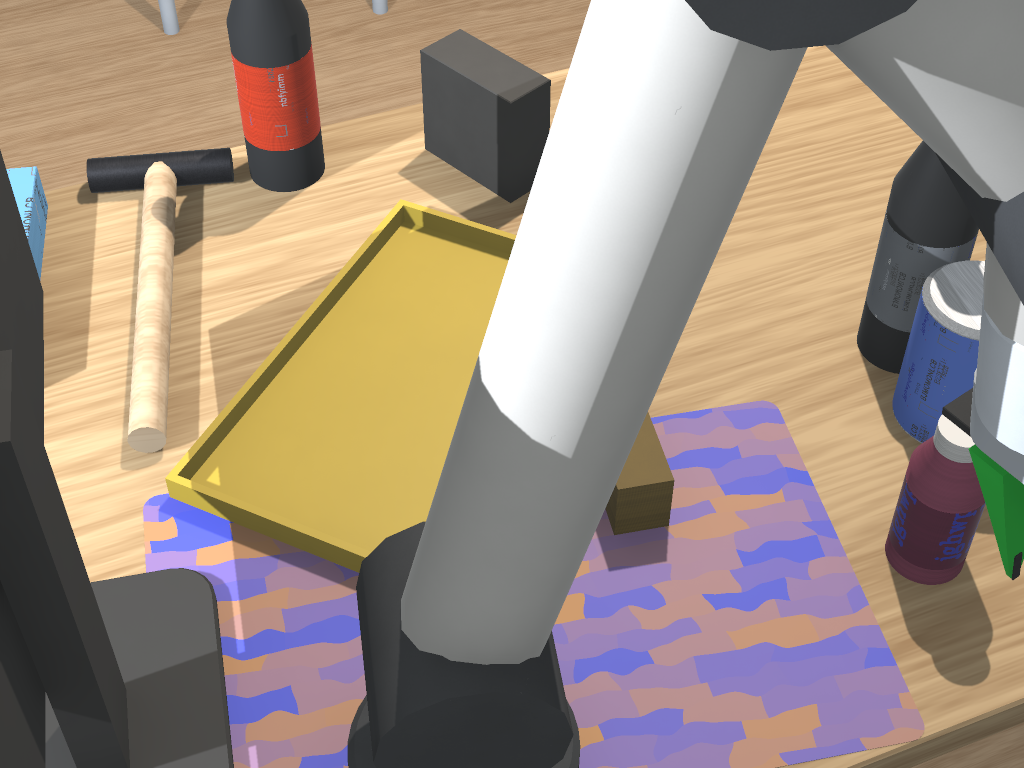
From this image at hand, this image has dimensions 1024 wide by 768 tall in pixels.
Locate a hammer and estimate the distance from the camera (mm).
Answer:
(155, 269), 1069 mm

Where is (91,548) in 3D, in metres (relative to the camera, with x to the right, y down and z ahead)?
(-0.262, 0.102, 0.925)

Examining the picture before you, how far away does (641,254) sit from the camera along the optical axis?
514mm

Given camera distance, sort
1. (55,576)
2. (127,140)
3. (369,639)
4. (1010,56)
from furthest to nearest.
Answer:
(127,140), (369,639), (55,576), (1010,56)

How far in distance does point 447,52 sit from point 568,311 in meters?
0.647

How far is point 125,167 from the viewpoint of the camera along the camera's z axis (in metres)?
1.154

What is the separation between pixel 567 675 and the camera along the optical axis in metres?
0.861

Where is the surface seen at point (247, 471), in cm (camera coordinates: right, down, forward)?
(-17.2, 5.7, 96.5)

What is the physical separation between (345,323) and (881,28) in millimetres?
645

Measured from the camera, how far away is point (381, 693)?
69.4 cm

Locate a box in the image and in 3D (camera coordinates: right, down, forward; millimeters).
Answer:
[484, 113], at (-21, -205, 1124)

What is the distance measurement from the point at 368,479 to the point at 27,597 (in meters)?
0.309

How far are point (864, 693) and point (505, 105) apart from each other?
19.73 inches

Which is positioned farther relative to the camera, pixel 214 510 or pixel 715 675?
pixel 214 510

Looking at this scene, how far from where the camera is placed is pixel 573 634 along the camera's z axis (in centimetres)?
88.0

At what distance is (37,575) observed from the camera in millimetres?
673

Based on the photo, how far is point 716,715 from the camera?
842mm

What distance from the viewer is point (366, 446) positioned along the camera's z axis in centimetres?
98.0

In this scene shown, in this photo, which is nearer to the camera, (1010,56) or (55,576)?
(1010,56)
